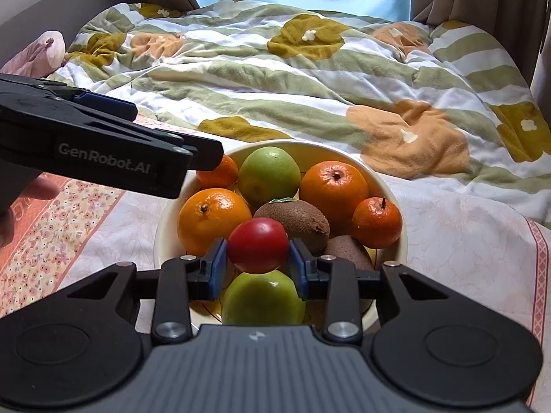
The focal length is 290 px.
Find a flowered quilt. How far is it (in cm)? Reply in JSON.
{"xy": [438, 106], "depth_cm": 58.1}
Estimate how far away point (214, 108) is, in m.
0.735
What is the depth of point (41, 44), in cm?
83.6
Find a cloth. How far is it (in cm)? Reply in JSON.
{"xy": [43, 57], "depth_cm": 83.4}
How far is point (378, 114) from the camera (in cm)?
59.3
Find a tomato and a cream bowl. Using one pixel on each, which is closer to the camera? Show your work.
Tomato: pixel (259, 243), depth ~ 13.2 cm
Cream bowl: pixel (306, 154), depth ~ 27.7 cm
Compare the depths: 13.2 < 27.7
Closer: tomato
